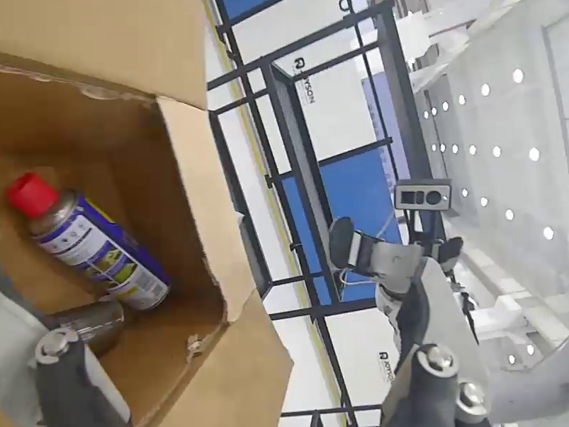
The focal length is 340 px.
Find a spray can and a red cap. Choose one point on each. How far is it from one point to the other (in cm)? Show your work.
Spray can: pixel (67, 225), depth: about 31.1 cm
Red cap: pixel (30, 193), depth: about 29.2 cm
Difference across the image: about 3.6 cm
Depth difference = 31.1 - 29.2 = 1.9 cm
Distance = sqrt(difference across the image^2 + depth difference^2) = sqrt(3.6^2 + 1.9^2) = 4.1 cm
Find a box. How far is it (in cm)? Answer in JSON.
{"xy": [55, 53], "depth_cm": 20.4}
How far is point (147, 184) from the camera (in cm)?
42.9
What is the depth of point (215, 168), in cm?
40.6
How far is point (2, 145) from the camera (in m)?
0.30
